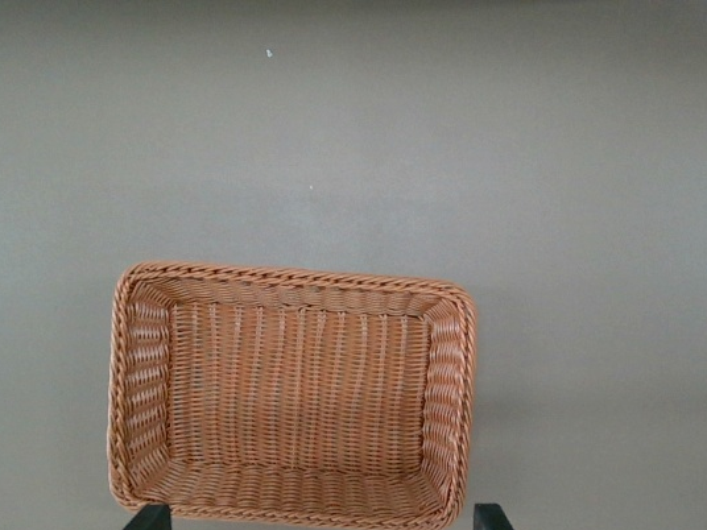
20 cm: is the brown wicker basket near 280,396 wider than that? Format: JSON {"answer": true}
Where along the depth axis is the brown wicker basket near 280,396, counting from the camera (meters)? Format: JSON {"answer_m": 0.543}
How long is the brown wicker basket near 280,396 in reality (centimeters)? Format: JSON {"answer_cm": 34.0}
